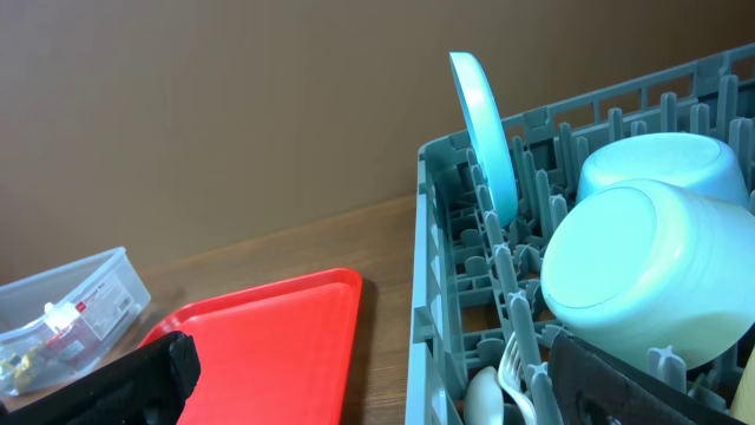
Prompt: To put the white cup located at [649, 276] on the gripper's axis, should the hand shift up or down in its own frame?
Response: down

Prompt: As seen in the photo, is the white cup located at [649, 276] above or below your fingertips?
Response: above

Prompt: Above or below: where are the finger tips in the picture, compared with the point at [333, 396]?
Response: above

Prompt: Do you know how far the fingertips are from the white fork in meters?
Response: 0.184

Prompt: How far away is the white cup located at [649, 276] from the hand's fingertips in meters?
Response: 0.166

